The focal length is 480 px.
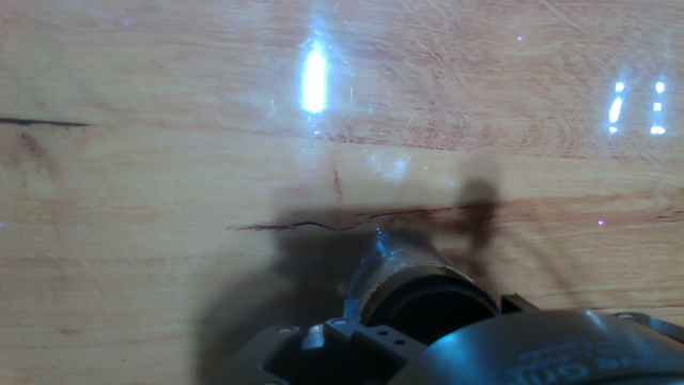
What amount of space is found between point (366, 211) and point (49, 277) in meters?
0.199

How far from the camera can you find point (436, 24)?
30.0 centimetres

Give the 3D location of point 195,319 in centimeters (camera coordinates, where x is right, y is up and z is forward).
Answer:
(-9.7, -7.9, 30.7)

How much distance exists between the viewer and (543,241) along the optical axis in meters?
0.320

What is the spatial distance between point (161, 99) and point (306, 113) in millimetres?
87

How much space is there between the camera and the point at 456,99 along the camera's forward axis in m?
0.306

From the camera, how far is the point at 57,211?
29.4 centimetres

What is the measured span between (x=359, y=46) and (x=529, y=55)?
0.108 meters

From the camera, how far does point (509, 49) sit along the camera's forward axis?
1.001ft

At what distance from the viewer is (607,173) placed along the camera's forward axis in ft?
1.043

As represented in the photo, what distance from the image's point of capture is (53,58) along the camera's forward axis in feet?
0.935

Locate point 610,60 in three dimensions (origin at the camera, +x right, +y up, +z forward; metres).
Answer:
(0.168, 0.086, 0.311)

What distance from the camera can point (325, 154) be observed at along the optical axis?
0.995ft

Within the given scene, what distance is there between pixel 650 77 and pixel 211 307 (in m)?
0.319

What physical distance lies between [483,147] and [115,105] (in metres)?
0.228

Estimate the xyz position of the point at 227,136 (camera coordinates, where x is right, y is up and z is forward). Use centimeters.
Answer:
(-7.5, 3.6, 29.7)

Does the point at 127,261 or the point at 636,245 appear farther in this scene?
the point at 636,245

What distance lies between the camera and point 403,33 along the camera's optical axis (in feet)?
0.982

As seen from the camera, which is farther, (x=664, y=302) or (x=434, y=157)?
(x=664, y=302)

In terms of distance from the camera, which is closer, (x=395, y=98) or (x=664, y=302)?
(x=395, y=98)

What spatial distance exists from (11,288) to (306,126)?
0.206 meters
